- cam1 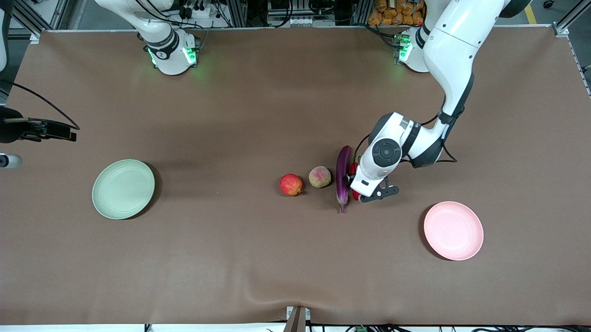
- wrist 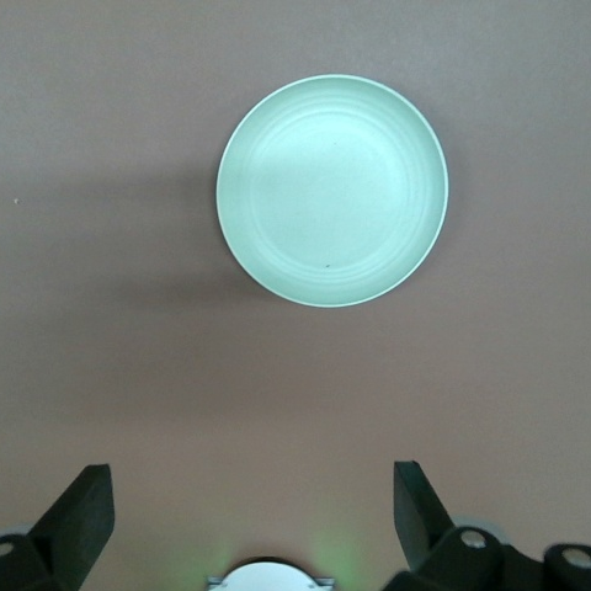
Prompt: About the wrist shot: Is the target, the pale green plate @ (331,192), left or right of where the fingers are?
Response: Right

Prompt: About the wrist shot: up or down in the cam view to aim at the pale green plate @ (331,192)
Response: Up

